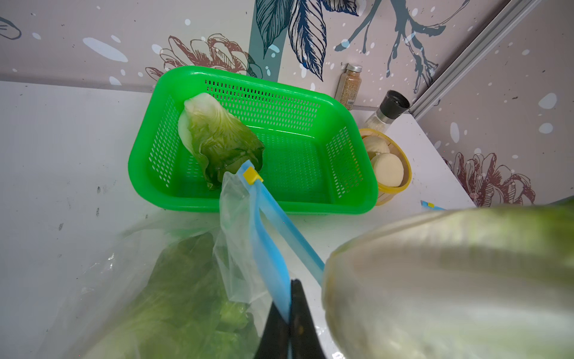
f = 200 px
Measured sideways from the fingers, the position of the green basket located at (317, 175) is 7.3 cm right.
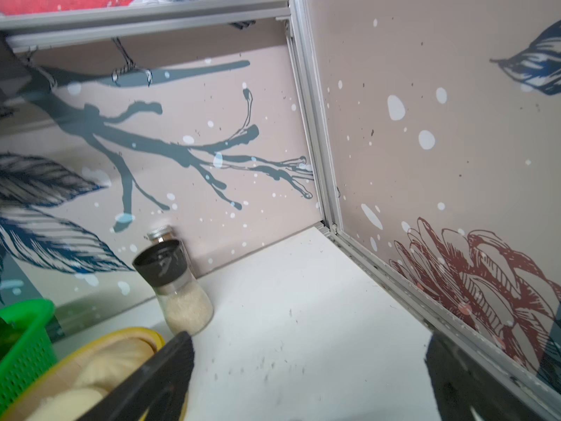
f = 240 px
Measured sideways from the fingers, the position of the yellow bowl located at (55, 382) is 29.3 cm left.
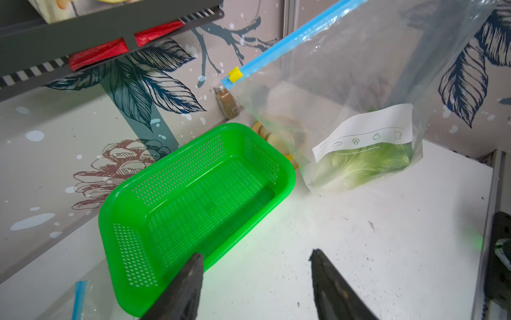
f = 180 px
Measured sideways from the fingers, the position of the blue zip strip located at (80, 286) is 26.5 cm left.
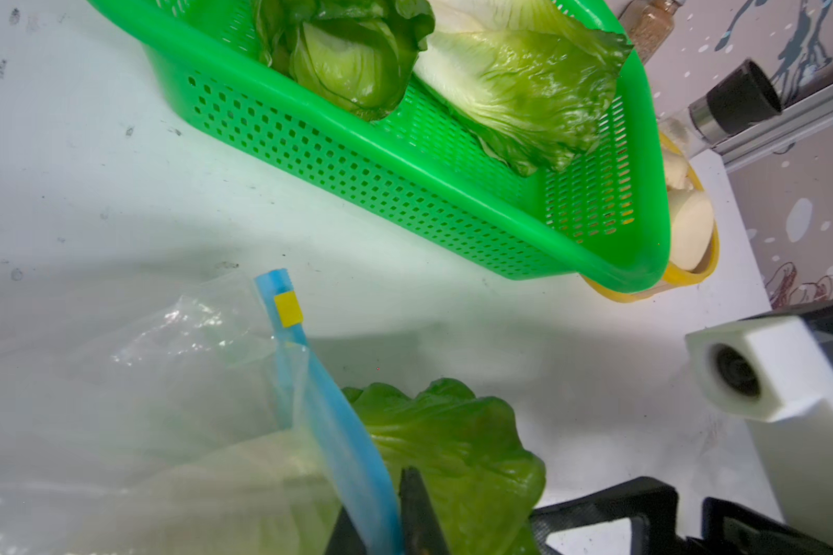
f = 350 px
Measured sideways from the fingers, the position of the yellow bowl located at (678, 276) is 26.4 cm right.
